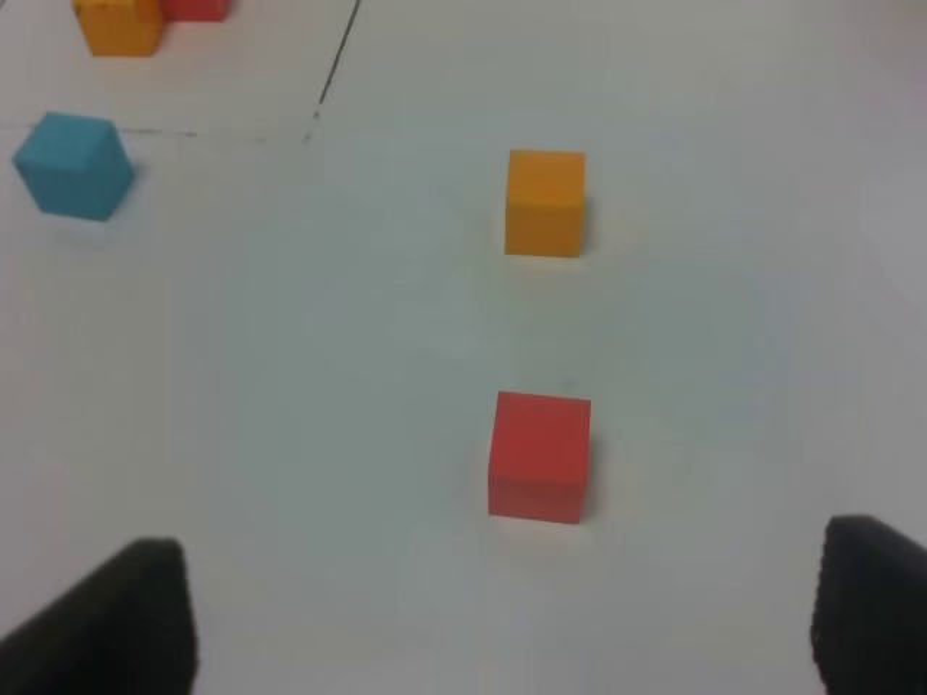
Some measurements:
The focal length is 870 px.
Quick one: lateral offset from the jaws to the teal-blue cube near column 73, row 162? 0.191 metres to the left
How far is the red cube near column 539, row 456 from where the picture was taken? 0.332 metres
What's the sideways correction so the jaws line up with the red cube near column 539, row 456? 0.026 metres to the right
